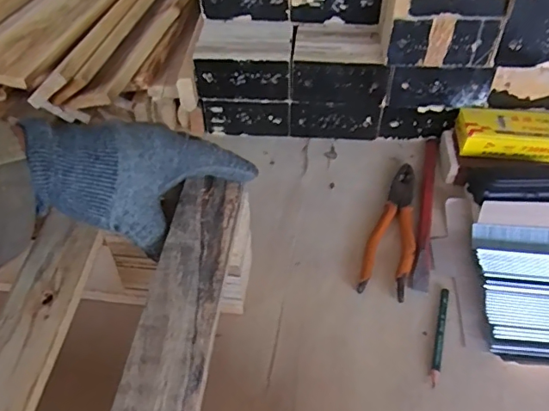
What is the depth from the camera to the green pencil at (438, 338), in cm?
46.7
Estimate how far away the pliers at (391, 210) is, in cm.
55.3
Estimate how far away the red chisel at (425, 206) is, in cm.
57.3
